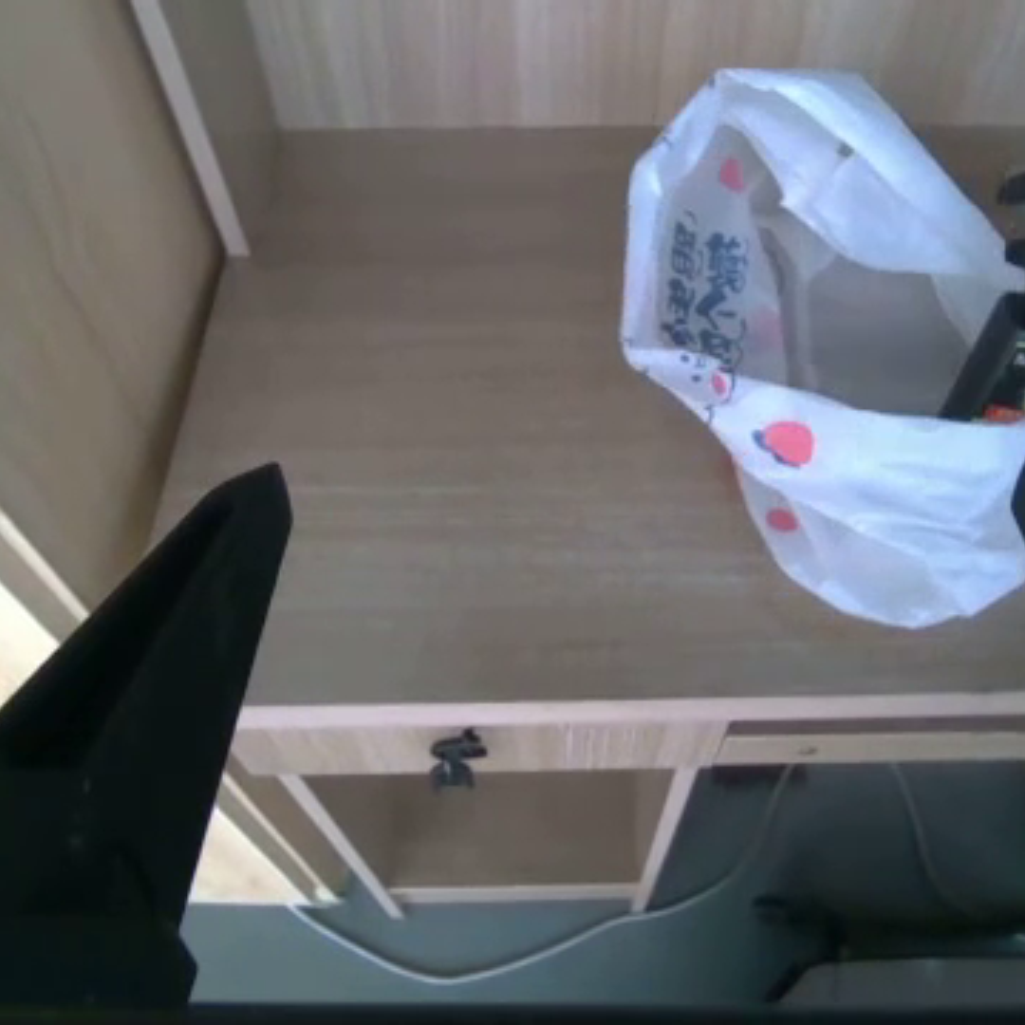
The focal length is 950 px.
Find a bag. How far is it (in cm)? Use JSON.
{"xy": [818, 271], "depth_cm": 63.5}
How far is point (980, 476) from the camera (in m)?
0.445
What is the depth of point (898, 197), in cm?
53.5
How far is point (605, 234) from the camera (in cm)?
66.8
